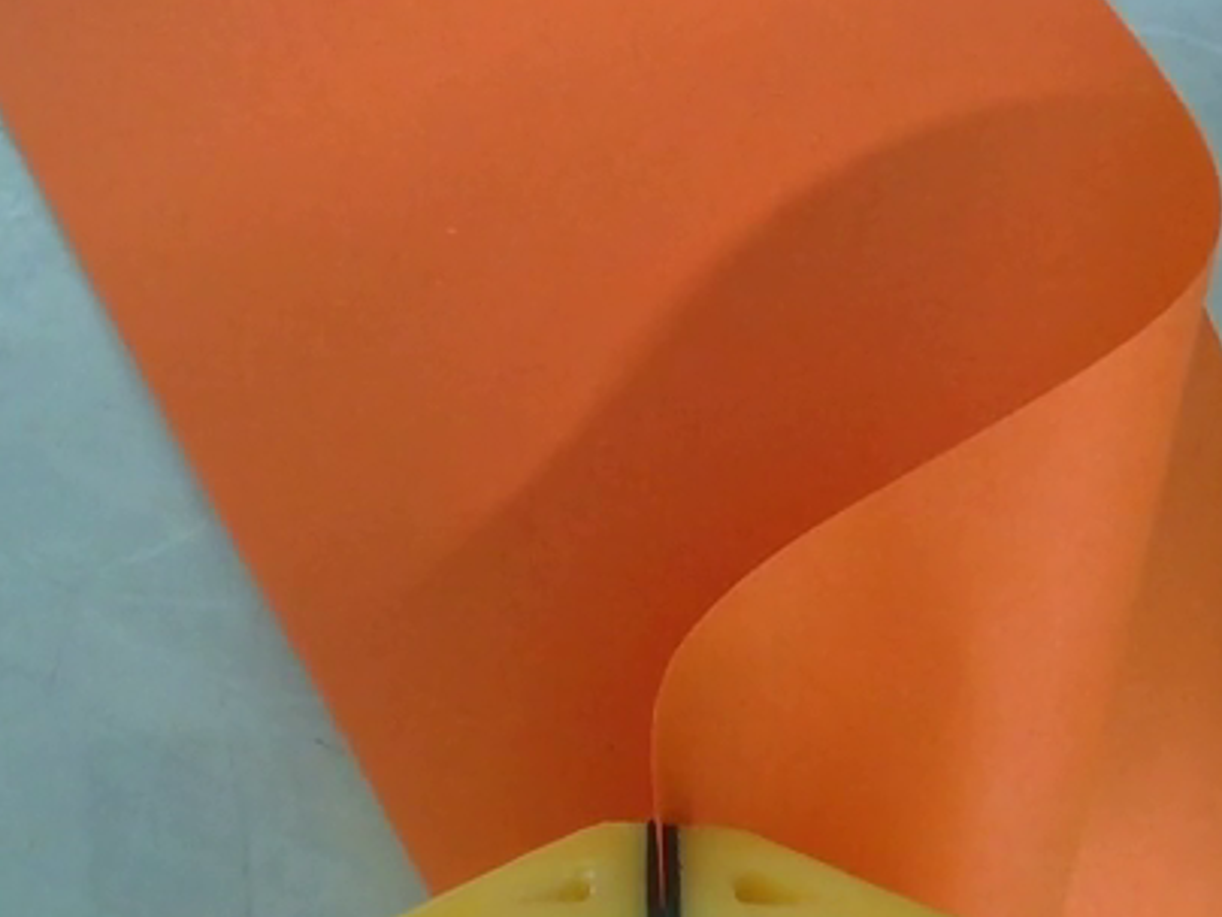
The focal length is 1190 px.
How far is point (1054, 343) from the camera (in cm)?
11.8
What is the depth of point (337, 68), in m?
0.10
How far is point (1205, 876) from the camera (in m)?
0.12
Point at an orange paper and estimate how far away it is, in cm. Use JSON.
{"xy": [636, 222], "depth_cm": 11.0}
